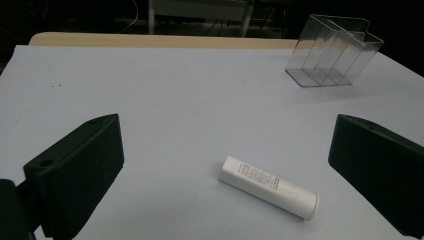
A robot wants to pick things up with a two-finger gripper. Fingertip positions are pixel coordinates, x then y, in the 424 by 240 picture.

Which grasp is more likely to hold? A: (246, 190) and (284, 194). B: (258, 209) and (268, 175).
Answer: B

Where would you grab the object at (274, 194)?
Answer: [[259, 165], [269, 222]]

